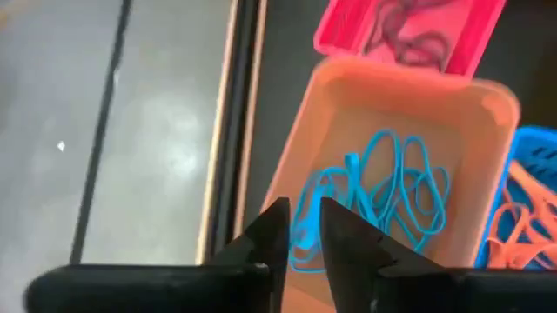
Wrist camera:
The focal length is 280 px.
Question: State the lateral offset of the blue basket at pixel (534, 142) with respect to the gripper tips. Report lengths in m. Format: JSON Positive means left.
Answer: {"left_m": -0.143}

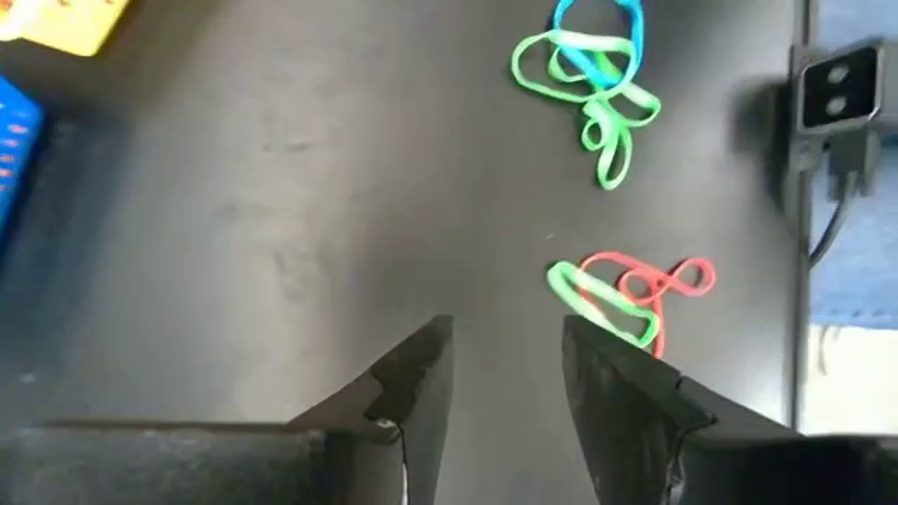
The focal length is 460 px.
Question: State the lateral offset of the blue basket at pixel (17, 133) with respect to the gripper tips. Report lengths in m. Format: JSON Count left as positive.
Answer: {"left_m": 0.207}

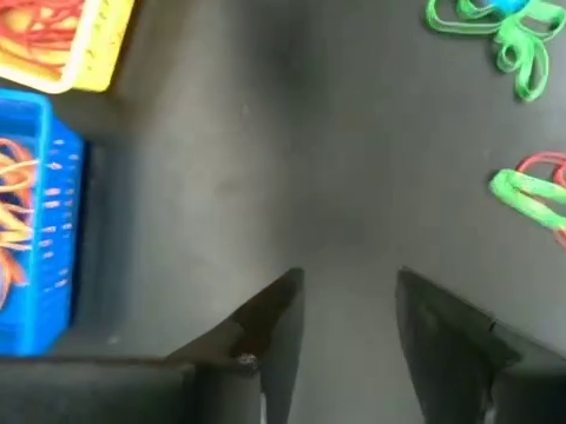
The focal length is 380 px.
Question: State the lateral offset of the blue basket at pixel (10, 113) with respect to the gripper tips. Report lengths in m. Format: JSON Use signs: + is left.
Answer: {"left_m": 0.179}

